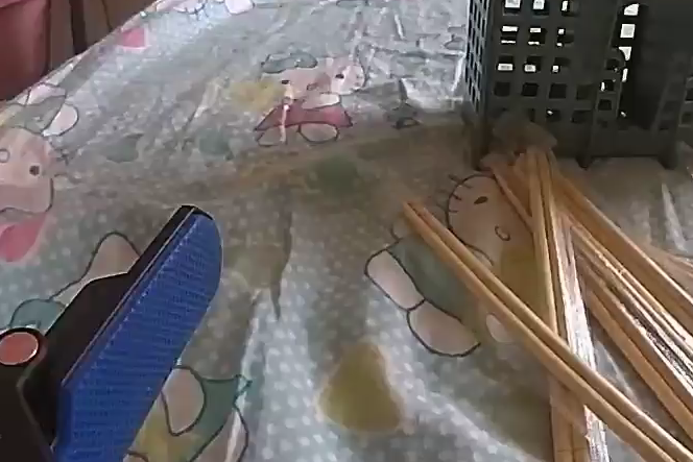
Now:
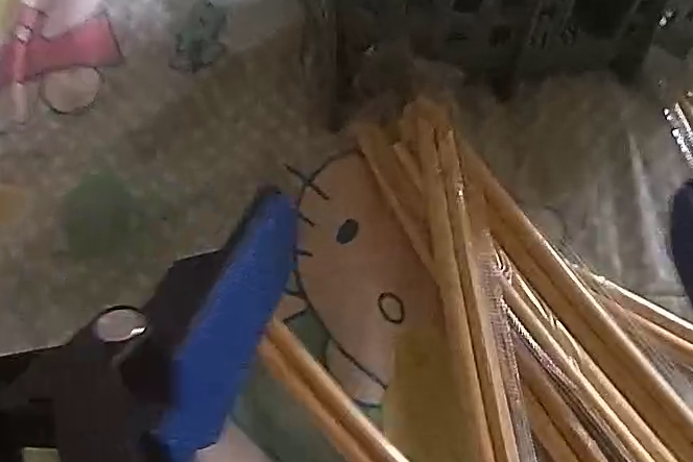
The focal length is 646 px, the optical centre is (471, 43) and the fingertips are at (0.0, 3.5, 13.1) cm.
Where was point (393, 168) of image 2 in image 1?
[510, 177]
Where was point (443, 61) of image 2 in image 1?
[543, 127]
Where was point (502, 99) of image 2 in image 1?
[583, 166]
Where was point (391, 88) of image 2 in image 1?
[513, 139]
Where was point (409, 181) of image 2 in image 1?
[519, 182]
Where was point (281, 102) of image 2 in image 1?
[448, 151]
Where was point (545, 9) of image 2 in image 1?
[602, 101]
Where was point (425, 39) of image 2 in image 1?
[533, 112]
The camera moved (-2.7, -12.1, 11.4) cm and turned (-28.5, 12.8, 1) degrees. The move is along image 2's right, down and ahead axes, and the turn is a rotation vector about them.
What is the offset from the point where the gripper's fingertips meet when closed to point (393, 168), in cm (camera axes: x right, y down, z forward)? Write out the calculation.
Match in image 1: (510, 177)
Lens distortion: small
Without the rotation = (510, 177) rotated by (28.5, -12.8, -1) degrees = (360, -153)
Shift in y = -153 − 168 = -321 px
Pixels from centre = -153 − 43 = -196 px
Depth = (focal length × move down − pixels from centre × move ahead) ÷ shift = (646 × (-12.1) − (-196) × 11.4) ÷ (-321) = (-7816.6 − (-2234.4)) ÷ (-321) = -5582.2 ÷ (-321) = 17.4 cm
Right of the camera = (x − centre x) × depth ÷ focal length = (393 − 471) × 17.4 ÷ 646 = -2.1 cm
Down from the camera = (y − centre y) × depth ÷ focal length = (168 − 43) × 17.4 ÷ 646 = 3.4 cm
Offset = (right, down, depth) − fingertips = (-2.1, 3.4, 17.4) − (0.0, 3.5, 13.1) = (-2.1, -0.1, 4.3) cm
Would the fingertips close on that exact spot? no
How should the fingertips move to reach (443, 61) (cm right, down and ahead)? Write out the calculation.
Match in image 1: (543, 127)
Lens distortion: small
Without the rotation = (543, 127) rotated by (28.5, -12.8, -1) degrees = (393, -208)
Shift in y = -208 − 61 = -269 px
Pixels from centre = -208 − 43 = -251 px
Depth = (focal length × move down − pixels from centre × move ahead) ÷ shift = (646 × (-12.1) − (-251) × 11.4) ÷ (-269) = (-7816.6 − (-2861.4)) ÷ (-269) = -4955.2 ÷ (-269) = 18.4 cm
Right of the camera = (x − centre x) × depth ÷ focal length = (443 − 471) × 18.4 ÷ 646 = -0.8 cm
Down from the camera = (y − centre y) × depth ÷ focal length = (61 − 43) × 18.4 ÷ 646 = 0.5 cm
Offset = (right, down, depth) − fingertips = (-0.8, 0.5, 18.4) − (0.0, 3.5, 13.1) = (-0.8, -3.0, 5.3) cm
Would the fingertips close on that exact spot? no
